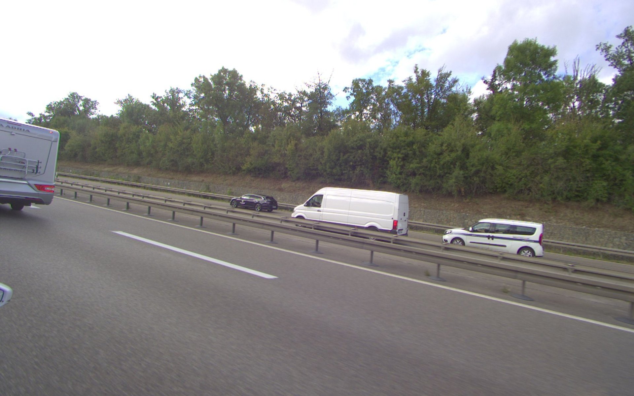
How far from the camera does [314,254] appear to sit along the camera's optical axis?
1058cm

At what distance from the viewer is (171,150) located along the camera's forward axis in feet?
159

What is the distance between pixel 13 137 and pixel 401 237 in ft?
42.7

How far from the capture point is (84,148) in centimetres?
6187

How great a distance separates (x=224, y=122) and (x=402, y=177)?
3558 cm

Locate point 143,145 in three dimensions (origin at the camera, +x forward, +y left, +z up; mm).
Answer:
(51711, 27806, 9329)

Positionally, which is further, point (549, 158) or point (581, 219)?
point (549, 158)

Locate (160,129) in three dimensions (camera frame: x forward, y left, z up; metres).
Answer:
(49.85, 24.09, 11.36)

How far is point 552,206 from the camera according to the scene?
77.4 feet

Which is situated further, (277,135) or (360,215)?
(277,135)

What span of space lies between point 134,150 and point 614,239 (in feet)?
195

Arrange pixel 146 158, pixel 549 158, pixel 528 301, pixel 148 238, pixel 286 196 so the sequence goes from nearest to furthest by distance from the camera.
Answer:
pixel 528 301
pixel 148 238
pixel 549 158
pixel 286 196
pixel 146 158

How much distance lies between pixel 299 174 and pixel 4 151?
2814 cm

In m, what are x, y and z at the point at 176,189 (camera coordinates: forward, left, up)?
(41.78, 18.17, 2.13)

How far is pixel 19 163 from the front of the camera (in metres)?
8.66

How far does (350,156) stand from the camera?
3337 centimetres

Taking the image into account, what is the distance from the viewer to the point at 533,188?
81.8 ft

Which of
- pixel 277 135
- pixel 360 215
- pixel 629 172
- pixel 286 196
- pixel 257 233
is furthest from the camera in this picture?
pixel 277 135

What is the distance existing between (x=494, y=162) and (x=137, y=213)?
25.5 metres

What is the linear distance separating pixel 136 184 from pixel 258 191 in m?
22.2

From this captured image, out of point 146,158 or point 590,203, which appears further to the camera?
point 146,158

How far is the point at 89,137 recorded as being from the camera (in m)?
63.6

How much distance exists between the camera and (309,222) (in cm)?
1617
